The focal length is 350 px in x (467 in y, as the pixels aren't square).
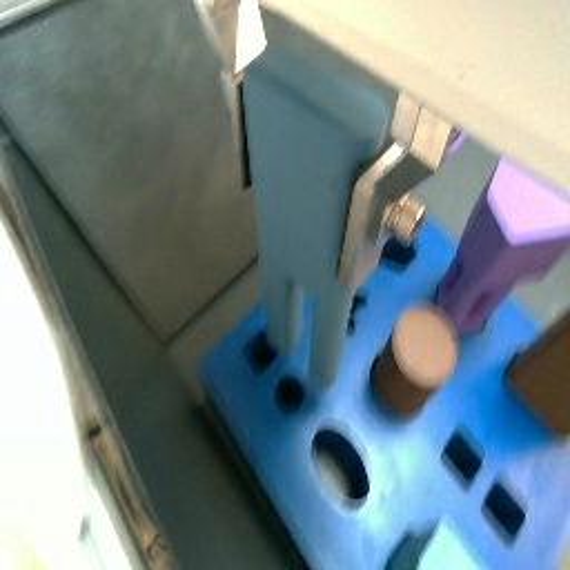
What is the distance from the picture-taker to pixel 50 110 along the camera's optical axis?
260 millimetres

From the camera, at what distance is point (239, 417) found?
250 mm

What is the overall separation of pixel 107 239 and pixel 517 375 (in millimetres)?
328

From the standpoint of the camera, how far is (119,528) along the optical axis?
0.915 feet

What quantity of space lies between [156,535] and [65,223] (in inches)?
8.26

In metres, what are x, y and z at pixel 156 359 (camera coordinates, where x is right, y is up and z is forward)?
(-0.097, -0.043, 0.280)

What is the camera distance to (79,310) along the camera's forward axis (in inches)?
7.66

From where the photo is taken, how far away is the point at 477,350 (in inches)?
10.79

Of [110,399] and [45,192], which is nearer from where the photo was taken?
[110,399]

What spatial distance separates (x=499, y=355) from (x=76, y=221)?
0.34 m

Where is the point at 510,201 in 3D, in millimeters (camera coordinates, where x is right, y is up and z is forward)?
(136, 38, 201)

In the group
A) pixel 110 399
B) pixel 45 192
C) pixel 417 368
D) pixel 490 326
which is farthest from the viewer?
pixel 490 326

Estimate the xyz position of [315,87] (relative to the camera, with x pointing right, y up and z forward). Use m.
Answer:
(0.012, 0.050, 0.115)

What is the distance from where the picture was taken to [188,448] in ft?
0.73

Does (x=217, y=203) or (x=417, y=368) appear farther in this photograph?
(x=217, y=203)

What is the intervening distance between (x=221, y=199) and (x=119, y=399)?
0.637ft

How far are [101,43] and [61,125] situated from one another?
59 mm

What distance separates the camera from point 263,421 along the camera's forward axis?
0.817ft

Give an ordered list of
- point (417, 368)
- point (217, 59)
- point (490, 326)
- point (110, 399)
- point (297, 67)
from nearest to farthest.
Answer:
1. point (297, 67)
2. point (110, 399)
3. point (417, 368)
4. point (490, 326)
5. point (217, 59)

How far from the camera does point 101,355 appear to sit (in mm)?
187

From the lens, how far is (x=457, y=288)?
25.3 cm

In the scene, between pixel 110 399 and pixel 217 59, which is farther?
pixel 217 59

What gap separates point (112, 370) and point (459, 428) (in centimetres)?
23.3
